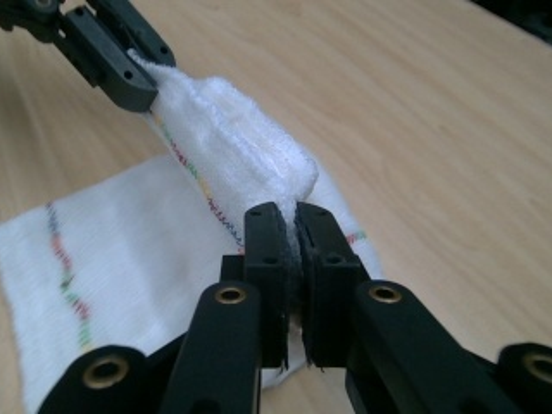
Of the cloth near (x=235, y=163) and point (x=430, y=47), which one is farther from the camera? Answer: Point (x=430, y=47).
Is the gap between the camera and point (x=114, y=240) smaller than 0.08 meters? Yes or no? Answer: No
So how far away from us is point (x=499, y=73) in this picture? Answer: Close to 0.329 meters.
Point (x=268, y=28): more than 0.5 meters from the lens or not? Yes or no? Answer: No
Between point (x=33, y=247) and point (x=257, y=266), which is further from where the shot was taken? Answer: point (x=33, y=247)
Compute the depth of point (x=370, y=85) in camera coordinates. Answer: About 0.300 meters.
